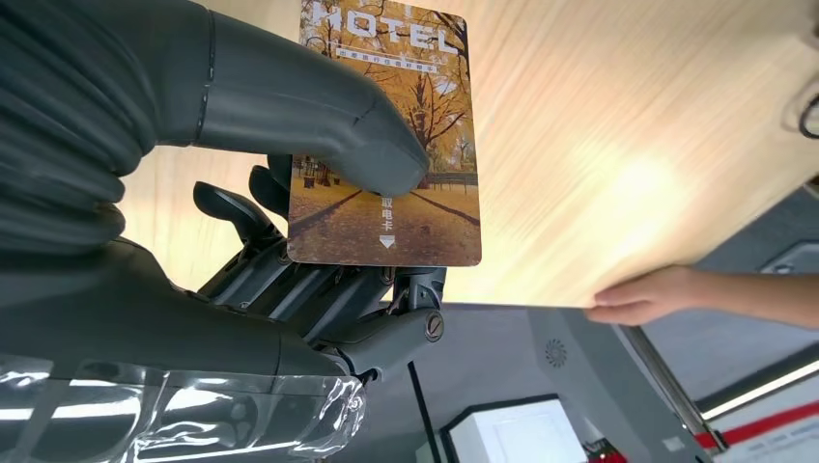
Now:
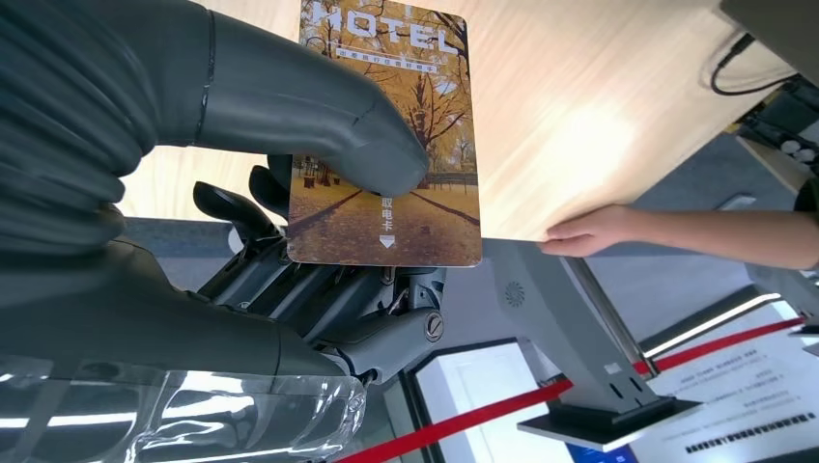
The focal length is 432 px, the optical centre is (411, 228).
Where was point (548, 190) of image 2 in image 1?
[595, 250]
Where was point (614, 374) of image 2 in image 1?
[676, 452]
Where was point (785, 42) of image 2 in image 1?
out of view
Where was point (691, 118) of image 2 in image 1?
[771, 165]
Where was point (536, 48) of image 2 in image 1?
[582, 89]
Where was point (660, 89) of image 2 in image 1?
[734, 133]
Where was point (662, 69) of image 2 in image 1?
[737, 110]
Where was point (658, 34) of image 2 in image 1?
[734, 67]
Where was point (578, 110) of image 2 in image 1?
[633, 160]
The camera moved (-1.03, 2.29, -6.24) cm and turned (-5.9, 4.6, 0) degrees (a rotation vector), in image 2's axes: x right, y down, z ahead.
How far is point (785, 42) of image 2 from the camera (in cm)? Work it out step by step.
Match in image 1: out of view, so can't triangulate
Estimated depth ≈ 25.1 cm
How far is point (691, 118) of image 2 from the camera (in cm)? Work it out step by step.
Match in image 1: (771, 165)
Lens distortion: small
With the camera's turn undone = (771, 165) rotated by (5.9, -4.6, 0) degrees = (722, 124)
Disparity in x = 722 - 691 = 31 px
Pixels from centre = 722 - 411 = 311 px
Depth = (focal length · move right - pixels from centre · move ahead) / disparity = (432 · (-1.03) - 311 · (-6.24)) / 31 = (-444.96 - (-1940.64)) / 31 = 1495.68 / 31 = 48.2 cm
